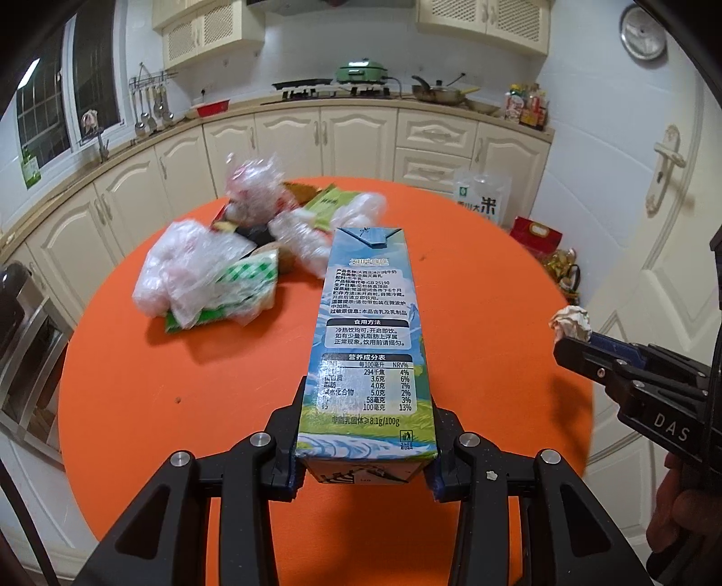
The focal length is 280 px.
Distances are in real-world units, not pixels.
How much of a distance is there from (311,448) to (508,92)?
7.288 ft

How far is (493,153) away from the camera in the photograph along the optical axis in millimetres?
1283

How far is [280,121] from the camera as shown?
1.423m

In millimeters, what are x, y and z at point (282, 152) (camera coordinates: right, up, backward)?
(-513, 1036, -1584)

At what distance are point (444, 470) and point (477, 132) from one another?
1.652m

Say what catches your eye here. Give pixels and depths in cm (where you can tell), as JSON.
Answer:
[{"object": "table", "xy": [136, 383]}, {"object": "milk carton", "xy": [368, 343], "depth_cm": 9.9}]

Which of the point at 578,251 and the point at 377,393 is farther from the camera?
the point at 578,251

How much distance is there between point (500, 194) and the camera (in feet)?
4.492

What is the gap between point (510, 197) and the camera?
1434 millimetres

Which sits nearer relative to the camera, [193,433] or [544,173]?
[193,433]

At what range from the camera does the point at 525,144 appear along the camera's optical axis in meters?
1.178

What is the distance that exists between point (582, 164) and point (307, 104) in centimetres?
151.5

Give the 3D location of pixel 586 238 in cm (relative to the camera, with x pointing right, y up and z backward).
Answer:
(99.0, 33.3, -95.5)

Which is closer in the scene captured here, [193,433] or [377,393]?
[377,393]

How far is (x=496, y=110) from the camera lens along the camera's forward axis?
1315 millimetres

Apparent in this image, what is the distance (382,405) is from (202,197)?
1888 millimetres

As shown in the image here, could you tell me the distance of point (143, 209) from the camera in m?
1.073

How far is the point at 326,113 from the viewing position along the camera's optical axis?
1345mm
